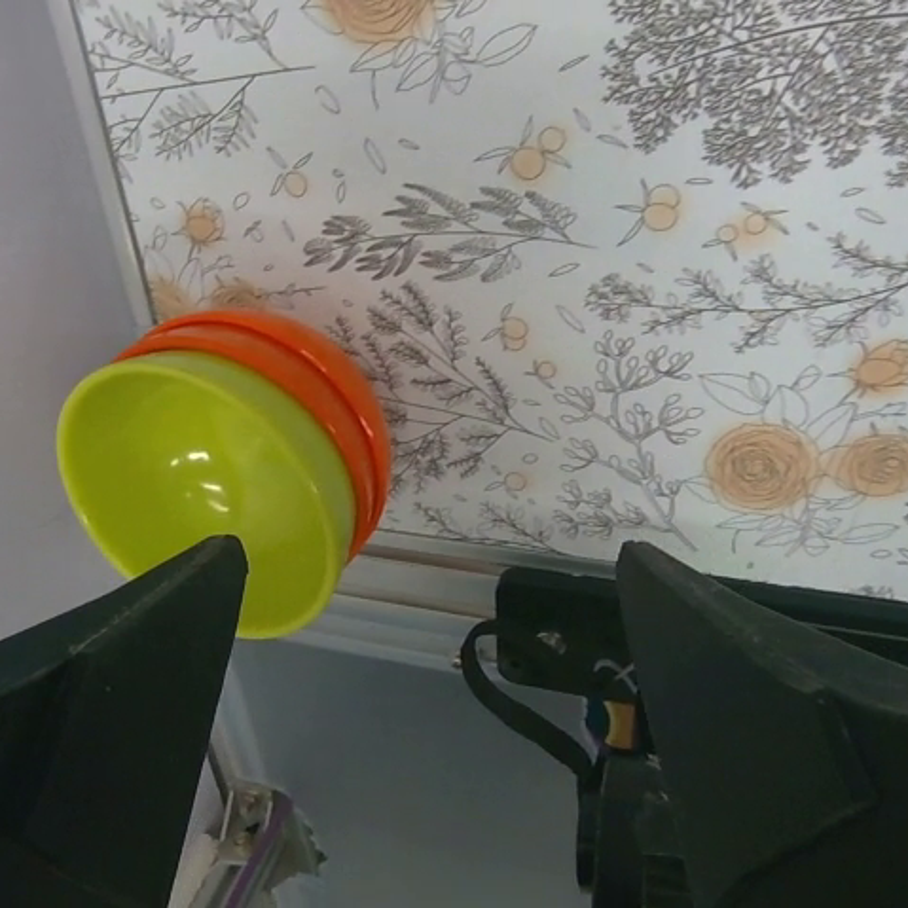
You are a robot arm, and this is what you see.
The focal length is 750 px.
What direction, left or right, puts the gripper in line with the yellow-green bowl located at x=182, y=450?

Left.

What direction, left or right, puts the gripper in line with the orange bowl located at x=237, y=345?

Left.

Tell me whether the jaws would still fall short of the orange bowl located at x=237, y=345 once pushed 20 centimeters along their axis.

No.

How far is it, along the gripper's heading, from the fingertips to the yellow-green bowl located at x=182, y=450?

11.1 centimeters.

